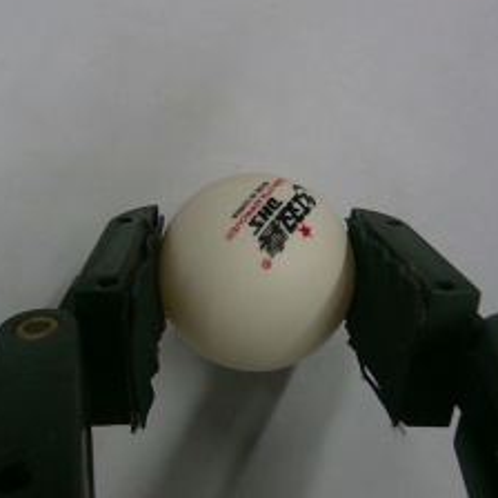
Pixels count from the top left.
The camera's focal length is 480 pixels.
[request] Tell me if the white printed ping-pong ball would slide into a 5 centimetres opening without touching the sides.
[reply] Yes
